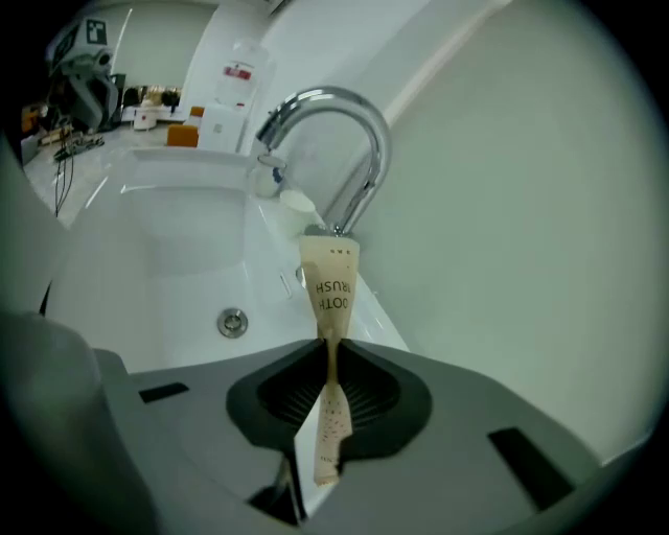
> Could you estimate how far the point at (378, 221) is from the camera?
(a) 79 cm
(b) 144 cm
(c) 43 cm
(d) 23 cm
c
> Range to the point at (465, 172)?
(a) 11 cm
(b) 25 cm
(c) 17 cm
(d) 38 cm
b
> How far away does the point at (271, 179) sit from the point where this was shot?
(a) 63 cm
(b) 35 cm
b
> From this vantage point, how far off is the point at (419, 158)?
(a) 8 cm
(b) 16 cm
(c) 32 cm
c
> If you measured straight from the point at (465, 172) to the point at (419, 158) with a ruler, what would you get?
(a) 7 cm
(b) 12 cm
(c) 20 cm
b
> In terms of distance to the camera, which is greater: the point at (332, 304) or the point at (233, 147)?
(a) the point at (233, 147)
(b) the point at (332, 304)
a
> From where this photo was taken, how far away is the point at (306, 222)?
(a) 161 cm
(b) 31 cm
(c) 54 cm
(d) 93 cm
b
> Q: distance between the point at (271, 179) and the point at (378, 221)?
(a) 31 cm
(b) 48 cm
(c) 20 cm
a
